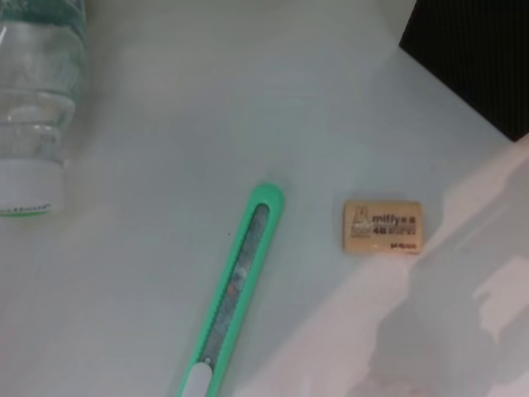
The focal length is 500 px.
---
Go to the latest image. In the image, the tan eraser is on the right.
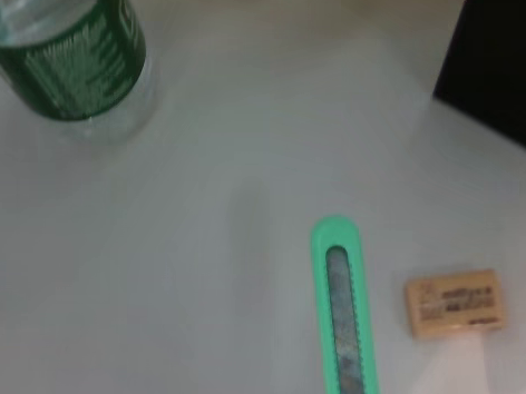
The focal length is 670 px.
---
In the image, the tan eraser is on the right.
